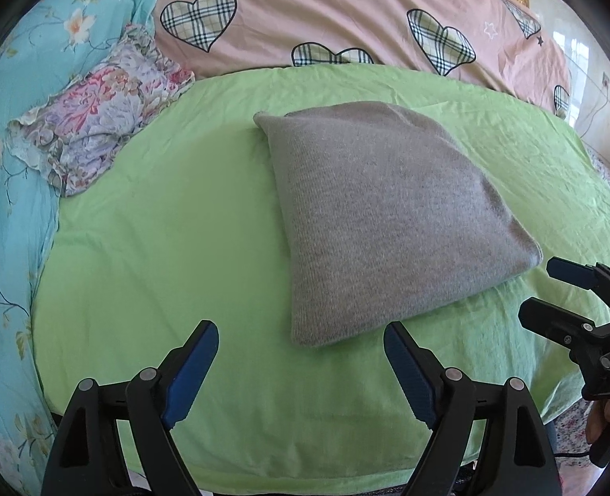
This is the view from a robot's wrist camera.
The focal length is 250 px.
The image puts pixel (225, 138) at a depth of 12.9 inches.
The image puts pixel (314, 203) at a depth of 6.5 inches.
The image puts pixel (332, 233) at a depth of 6.2 inches.
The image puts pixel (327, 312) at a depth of 5.3 inches.
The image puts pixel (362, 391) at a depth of 5.2 inches.
